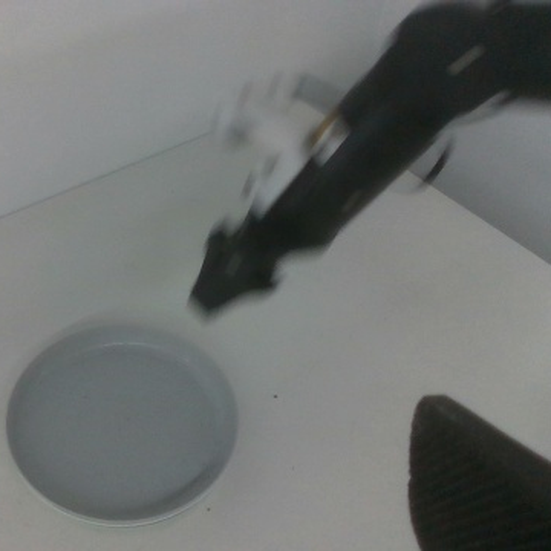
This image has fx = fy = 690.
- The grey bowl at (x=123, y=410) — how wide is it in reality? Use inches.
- 7.6in
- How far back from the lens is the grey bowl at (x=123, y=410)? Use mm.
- 606mm
